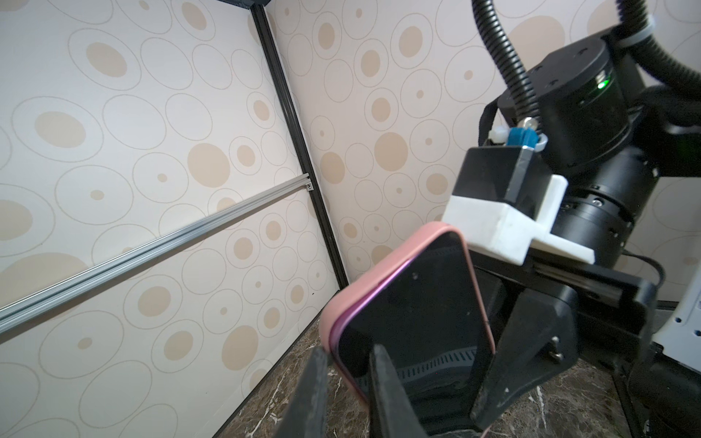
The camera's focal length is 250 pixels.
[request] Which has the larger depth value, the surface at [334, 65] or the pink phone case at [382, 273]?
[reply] I think the surface at [334, 65].
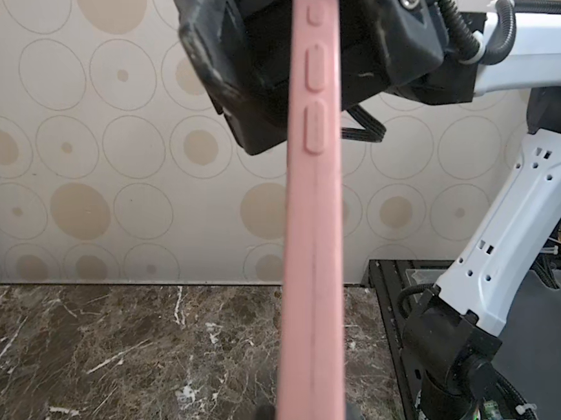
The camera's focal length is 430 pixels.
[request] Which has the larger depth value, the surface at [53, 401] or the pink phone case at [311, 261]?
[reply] I think the surface at [53, 401].
